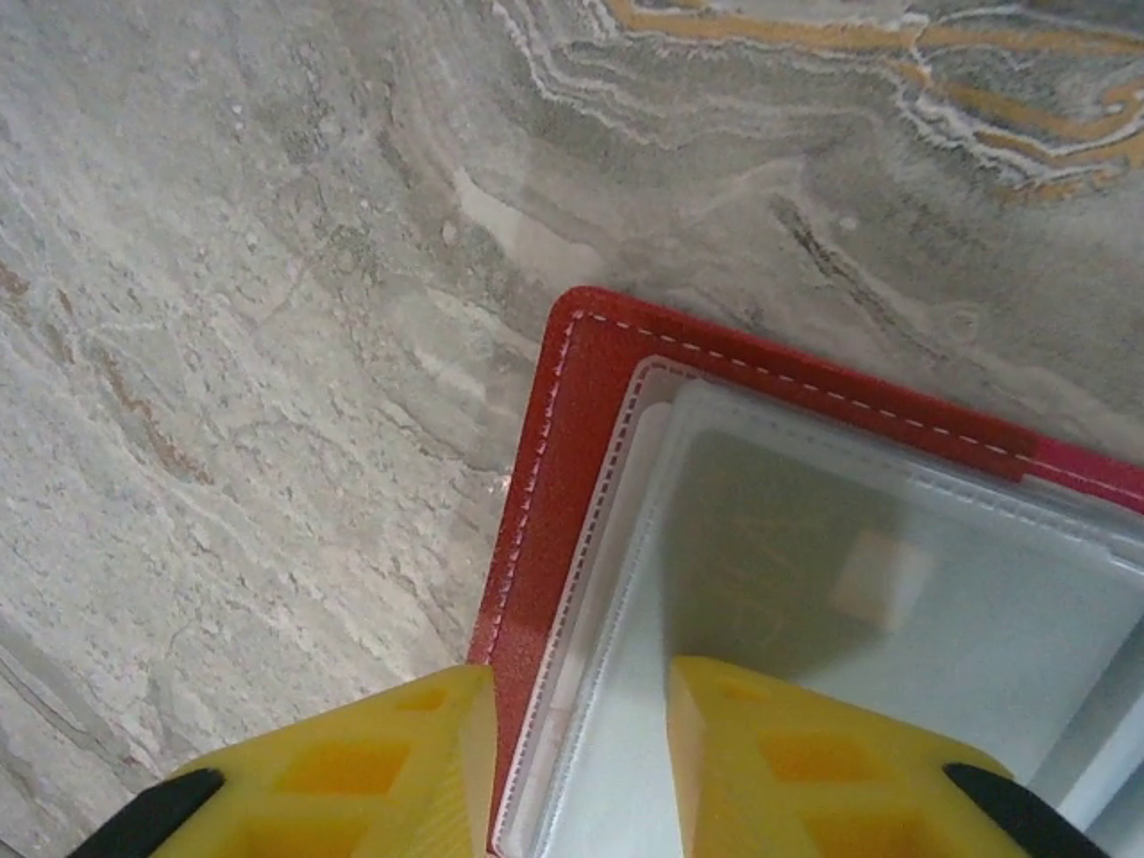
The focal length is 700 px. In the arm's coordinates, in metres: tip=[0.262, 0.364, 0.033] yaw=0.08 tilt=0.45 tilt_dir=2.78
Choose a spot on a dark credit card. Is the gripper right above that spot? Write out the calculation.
Dark credit card: pixel (789, 538)
Going straight down, the gripper lands at: (605, 660)
Error right in the image: about 0.025 m
Error up in the image: about 0.023 m
Image right, in the arm's axes = (cos(yaw), sin(yaw)) = (cos(0.08), sin(0.08)) = (0.997, 0.080)
Image up, in the arm's axes = (-sin(yaw), cos(yaw)) = (-0.080, 0.997)
Move = error right * image right + error up * image up = 0.025 * (0.997, 0.080) + 0.023 * (-0.080, 0.997) = (0.023, 0.025) m
Goal = tip + move = (0.262, 0.364) + (0.023, 0.025) = (0.285, 0.389) m
Distance to move = sqrt(0.023^2 + 0.025^2) = 0.034 m
Lined up (within 0.02 m)? 0.034 >= 0.02, so no
